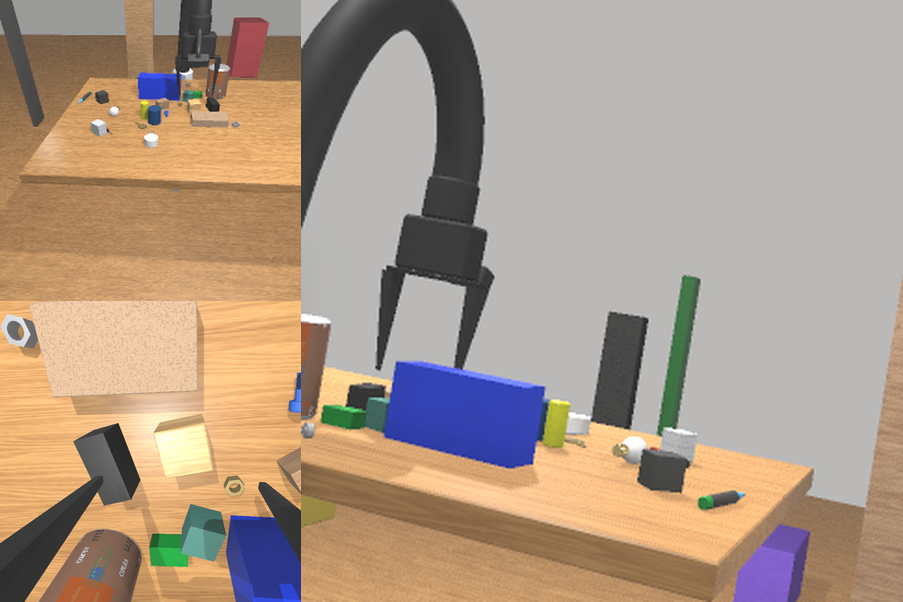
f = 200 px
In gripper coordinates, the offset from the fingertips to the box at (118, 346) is 1.7 inches left, 3.4 inches up and 1.1 inches forward.
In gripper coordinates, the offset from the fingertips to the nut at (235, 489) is 2.1 inches right, 1.3 inches down and 1.9 inches forward.
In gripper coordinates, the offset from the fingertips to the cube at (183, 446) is 0.1 inches right, 0.8 inches up and 0.6 inches forward.
